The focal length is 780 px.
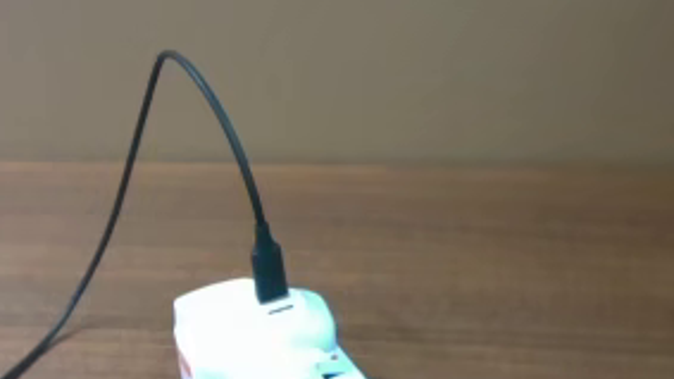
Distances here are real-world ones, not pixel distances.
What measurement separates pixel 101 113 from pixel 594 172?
405 millimetres

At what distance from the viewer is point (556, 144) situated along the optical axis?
62.9 cm

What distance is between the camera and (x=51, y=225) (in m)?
0.56

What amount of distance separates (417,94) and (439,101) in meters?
0.02

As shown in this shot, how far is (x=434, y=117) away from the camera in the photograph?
62.8cm

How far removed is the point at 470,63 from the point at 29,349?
14.71 inches

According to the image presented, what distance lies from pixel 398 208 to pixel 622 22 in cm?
22.4

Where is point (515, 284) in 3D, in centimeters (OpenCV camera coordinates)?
(11.0, 5.8, 47.0)

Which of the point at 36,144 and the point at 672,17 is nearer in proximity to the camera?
the point at 672,17

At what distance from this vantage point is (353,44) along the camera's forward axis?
0.60m

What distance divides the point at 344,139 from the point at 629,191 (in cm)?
23.1

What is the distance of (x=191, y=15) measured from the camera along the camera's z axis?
0.60 metres

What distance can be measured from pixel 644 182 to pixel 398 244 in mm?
217

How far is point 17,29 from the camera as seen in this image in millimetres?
620

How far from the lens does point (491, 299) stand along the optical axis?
45.8 cm

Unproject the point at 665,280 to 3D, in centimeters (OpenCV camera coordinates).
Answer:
(20.5, 5.6, 47.0)

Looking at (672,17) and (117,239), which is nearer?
(117,239)

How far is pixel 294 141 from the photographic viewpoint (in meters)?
0.65

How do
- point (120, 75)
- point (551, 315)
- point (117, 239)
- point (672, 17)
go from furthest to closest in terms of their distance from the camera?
point (120, 75) > point (672, 17) > point (117, 239) > point (551, 315)

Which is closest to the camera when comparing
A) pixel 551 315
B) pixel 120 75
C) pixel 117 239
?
pixel 551 315

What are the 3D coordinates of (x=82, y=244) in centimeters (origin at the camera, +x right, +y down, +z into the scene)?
(-17.2, 3.7, 53.4)

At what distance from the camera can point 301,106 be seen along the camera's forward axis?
632 mm
